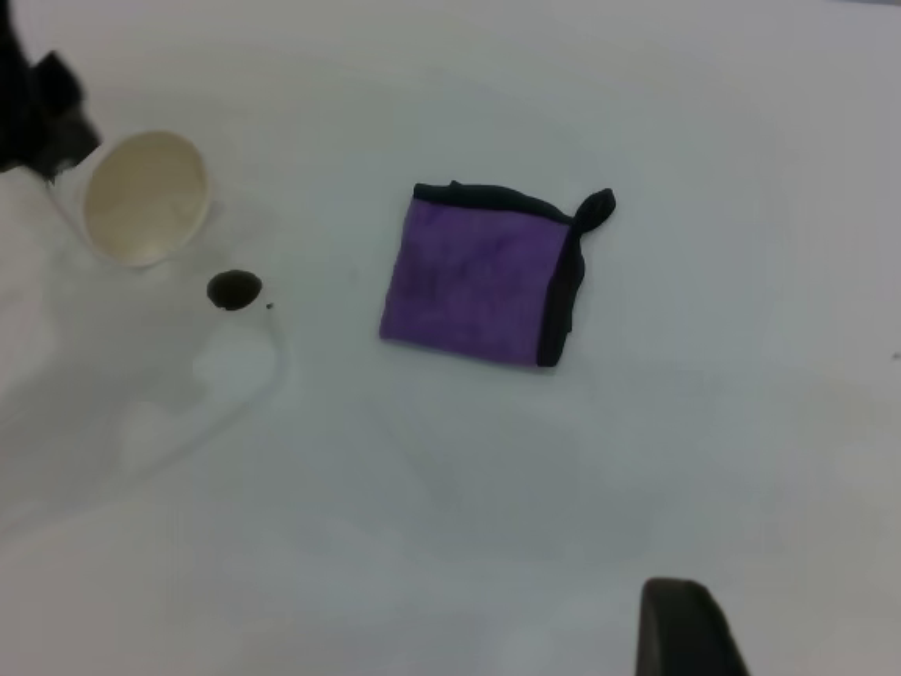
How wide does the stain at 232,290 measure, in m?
0.034 m
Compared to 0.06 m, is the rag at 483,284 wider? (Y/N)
Y
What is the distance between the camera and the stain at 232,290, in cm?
59.8 cm
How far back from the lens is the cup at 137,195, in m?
0.612 m
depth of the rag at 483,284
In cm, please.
58.0 cm
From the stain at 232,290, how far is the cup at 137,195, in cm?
9.0 cm
